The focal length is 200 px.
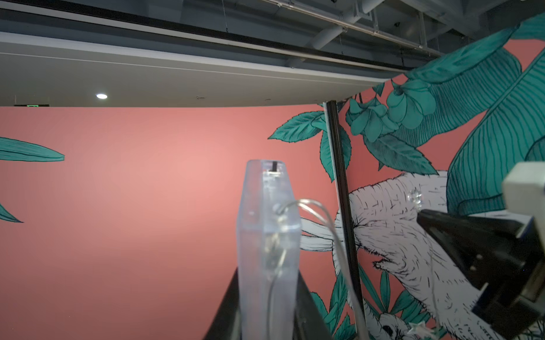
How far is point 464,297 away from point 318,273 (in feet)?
1.408

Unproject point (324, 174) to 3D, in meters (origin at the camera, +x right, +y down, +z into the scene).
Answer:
(0.222, 0.017, 0.856)

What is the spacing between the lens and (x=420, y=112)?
0.595m

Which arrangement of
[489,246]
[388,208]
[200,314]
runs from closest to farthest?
[489,246] < [200,314] < [388,208]

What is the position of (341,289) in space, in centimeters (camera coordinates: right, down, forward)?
(29.4, 48.3, 87.6)

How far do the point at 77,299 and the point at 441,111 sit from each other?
1.005m

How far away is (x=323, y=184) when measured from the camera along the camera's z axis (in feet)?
2.789

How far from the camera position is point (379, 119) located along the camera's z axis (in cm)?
70.3

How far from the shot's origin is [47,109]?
42.2 cm

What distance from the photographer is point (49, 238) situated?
16.38 inches

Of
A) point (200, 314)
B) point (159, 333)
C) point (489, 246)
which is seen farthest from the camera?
point (200, 314)

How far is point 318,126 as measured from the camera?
2.785 feet

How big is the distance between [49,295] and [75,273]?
0.051m

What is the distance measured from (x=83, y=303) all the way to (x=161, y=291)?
0.522ft

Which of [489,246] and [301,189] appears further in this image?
[301,189]

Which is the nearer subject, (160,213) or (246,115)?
(160,213)

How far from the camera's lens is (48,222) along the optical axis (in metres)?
0.416

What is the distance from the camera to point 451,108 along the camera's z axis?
533 millimetres

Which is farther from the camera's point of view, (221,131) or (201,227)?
(221,131)

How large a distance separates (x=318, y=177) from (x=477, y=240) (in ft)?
2.121

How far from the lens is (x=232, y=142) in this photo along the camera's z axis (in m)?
0.654

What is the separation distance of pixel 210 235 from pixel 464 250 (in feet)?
1.845

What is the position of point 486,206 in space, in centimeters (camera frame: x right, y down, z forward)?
(53.2, 8.4, 51.3)
